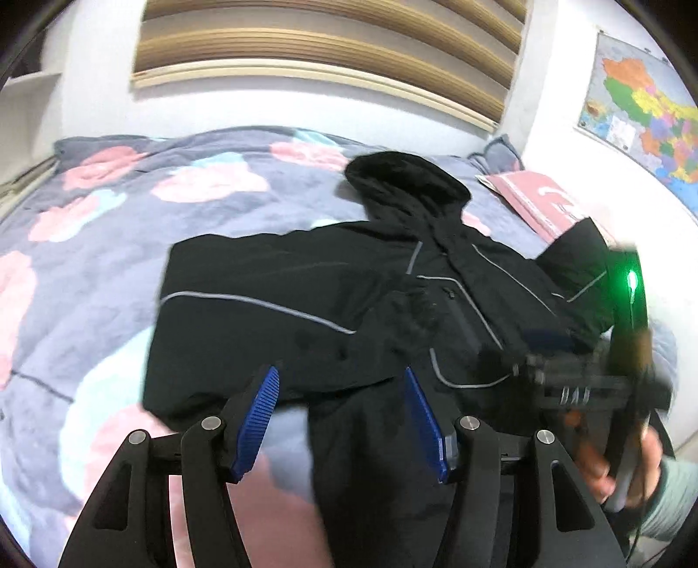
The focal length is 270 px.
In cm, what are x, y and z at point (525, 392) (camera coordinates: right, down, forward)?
(19.0, 10.1, 22.2)

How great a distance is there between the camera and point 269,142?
0.66m

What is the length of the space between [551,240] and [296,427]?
0.84 m

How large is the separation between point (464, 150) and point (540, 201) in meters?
0.44

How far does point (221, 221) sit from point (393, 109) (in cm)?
76.5

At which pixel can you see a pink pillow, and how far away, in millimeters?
[536, 196], 686 millimeters

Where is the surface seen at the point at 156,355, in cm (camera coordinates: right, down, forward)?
(-14.5, 4.6, 16.7)

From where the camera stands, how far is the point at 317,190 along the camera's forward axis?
1.689 feet

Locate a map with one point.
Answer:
(641, 117)

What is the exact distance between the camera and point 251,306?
0.696 feet

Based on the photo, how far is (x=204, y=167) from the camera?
0.50 meters

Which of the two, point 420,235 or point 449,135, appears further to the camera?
point 449,135

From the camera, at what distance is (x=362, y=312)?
0.25 metres

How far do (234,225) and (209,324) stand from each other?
0.22 m

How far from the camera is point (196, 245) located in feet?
0.83

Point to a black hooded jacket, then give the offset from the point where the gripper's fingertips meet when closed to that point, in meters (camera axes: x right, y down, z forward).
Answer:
[314, 296], offset (-0.026, -0.034, 0.105)

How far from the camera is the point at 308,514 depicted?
0.425 feet

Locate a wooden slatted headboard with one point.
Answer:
(328, 48)

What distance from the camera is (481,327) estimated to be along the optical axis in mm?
298

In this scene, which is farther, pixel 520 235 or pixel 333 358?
pixel 520 235

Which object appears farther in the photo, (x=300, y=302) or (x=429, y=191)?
(x=429, y=191)
